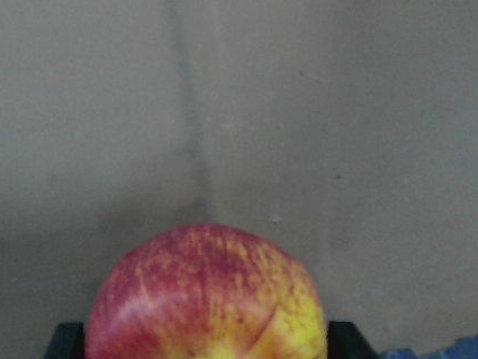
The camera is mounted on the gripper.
The gripper should point straight at the apple located at (205, 329). How far must it move in each in-plane direction in centimeters? Number only. Count right and down as positive.

(-0.4, -1.9)

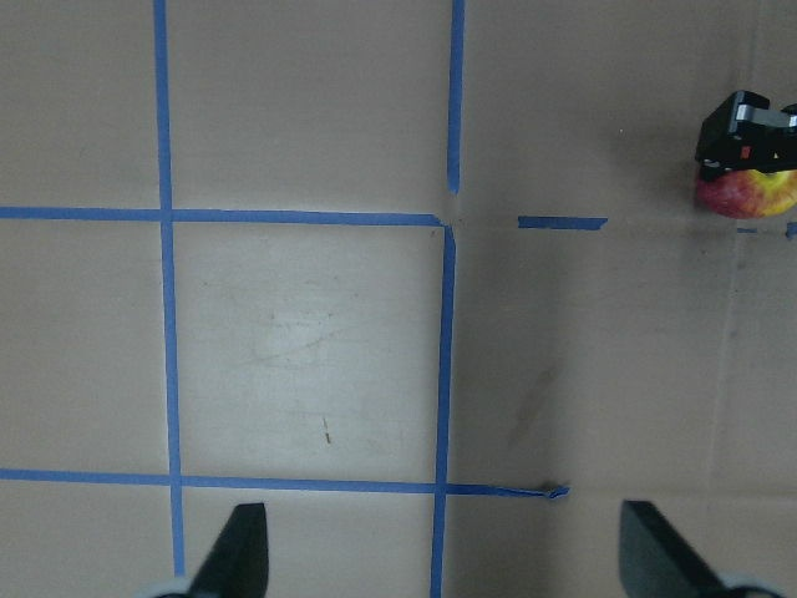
The gripper should point straight at the wrinkled red apple located at (742, 193). How far must it move in each in-plane direction in centimeters? Number only. Use signs: + is right and down.

(+23.7, -10.8)

